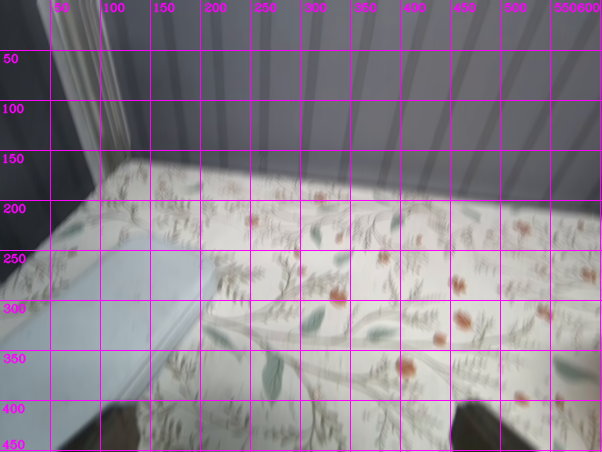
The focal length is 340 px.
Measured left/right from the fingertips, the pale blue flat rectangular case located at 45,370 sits 5.6 inches to the left.
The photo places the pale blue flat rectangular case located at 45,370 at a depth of 7.7 inches.
